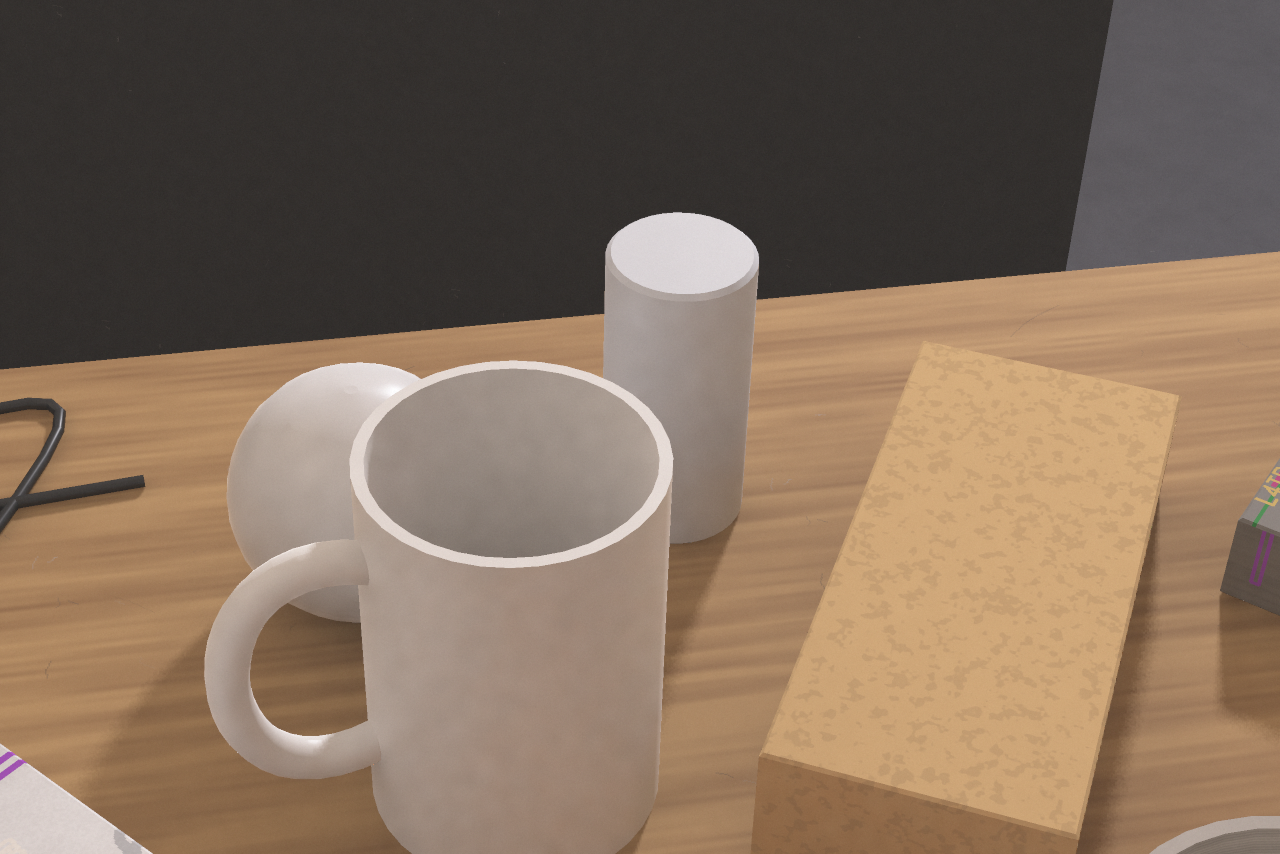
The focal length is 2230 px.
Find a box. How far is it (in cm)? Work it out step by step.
Pixel: (971, 619)
Edge pixels: (824, 591), (1120, 660)
Size in the image = √((1120 - 824)² + (660 - 591)²) = 304 px
True size ≈ 7.2 cm
Depth = focal length × true size / size in the image = 2230 × 7.2 / 304 = 52.8 cm
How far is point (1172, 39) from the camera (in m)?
2.35
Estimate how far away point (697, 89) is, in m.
1.06
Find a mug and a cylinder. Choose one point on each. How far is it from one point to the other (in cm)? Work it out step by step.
Mug: pixel (480, 645), depth ≈ 47.0 cm
Cylinder: pixel (687, 352), depth ≈ 57.0 cm
Offset across the image ≈ 8.0 cm
Depth offset = 57.0 - 47.0 = 10.0 cm
Distance = √(offset across the image² + depth offset²) = √(8.0² + 10.0²) = 12.8 cm
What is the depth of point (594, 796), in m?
0.51
